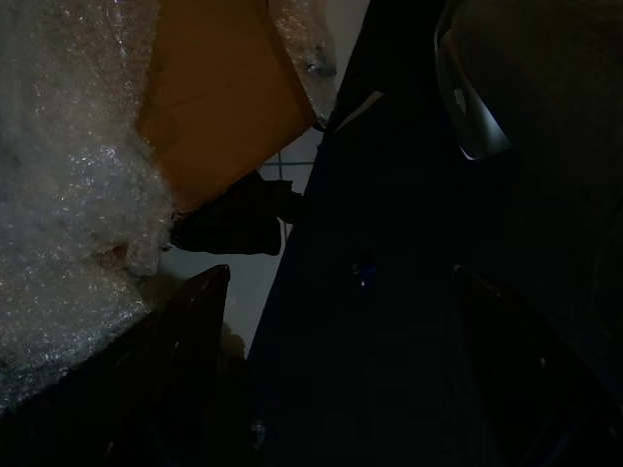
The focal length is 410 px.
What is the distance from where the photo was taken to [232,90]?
401 mm

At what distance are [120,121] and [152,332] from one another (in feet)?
0.695

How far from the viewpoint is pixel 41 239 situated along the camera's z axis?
270mm

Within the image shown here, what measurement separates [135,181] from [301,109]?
0.869 ft

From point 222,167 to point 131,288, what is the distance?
130 millimetres

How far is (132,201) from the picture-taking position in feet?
0.928

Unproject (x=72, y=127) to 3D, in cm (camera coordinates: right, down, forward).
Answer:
(-14.0, -6.2, 24.4)

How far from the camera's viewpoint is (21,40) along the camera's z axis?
0.228 m

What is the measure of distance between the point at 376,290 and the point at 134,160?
0.494m

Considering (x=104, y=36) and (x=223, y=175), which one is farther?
(x=223, y=175)

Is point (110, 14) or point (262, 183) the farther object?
point (262, 183)

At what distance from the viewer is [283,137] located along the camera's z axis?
1.506 feet

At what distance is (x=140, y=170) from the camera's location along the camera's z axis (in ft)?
0.908

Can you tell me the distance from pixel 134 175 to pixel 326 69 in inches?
14.15

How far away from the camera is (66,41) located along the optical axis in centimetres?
23.1

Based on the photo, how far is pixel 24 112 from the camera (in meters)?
0.238

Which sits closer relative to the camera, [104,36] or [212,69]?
[104,36]

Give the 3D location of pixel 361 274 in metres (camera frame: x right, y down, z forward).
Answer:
(0.082, 0.068, 0.683)

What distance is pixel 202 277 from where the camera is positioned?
103 mm

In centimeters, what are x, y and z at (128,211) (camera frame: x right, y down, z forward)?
(-12.5, -1.5, 28.5)
